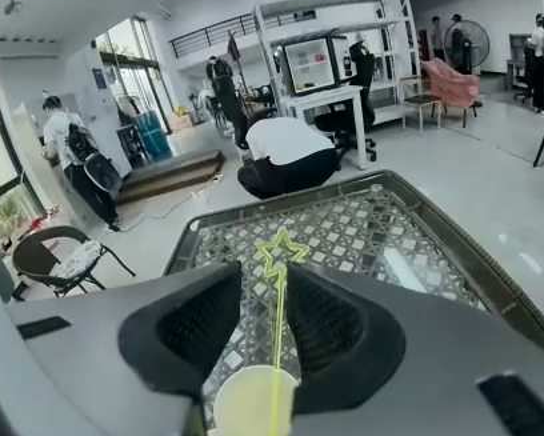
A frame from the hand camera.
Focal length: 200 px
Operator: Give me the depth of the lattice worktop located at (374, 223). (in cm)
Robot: 41.7 cm
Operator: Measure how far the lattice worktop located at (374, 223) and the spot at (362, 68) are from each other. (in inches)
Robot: 68.3 in
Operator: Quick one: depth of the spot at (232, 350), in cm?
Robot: 30.7 cm
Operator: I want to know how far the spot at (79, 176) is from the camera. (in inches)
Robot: 62.4 in
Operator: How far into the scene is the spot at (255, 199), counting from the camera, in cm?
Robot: 183.7 cm
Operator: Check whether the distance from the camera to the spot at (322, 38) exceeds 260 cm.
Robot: No
